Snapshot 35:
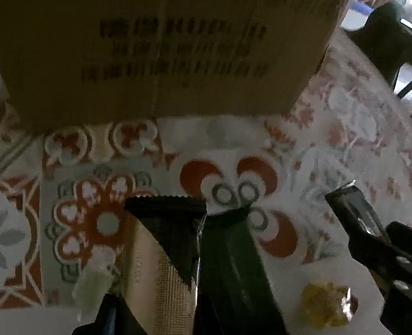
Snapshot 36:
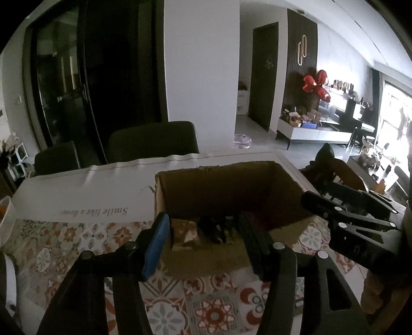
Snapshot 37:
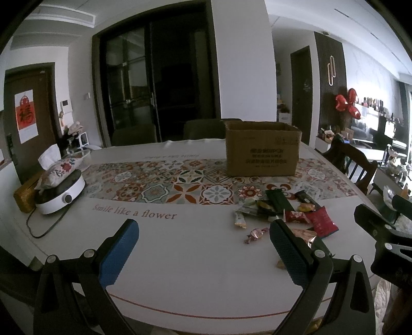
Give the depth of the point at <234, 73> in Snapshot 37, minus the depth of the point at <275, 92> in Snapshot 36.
-0.848 m
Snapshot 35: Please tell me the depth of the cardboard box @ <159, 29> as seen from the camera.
About 0.154 m
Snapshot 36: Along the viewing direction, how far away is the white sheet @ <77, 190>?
About 0.431 m
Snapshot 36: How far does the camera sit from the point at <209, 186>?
About 0.296 m
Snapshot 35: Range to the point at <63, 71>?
About 0.158 m
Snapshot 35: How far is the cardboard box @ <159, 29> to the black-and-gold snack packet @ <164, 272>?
About 0.133 m
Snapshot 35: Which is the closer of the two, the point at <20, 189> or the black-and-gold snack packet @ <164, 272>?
The black-and-gold snack packet @ <164, 272>
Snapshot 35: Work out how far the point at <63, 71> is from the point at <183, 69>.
About 0.078 m
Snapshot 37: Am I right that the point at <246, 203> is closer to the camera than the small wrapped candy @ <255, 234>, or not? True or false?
False
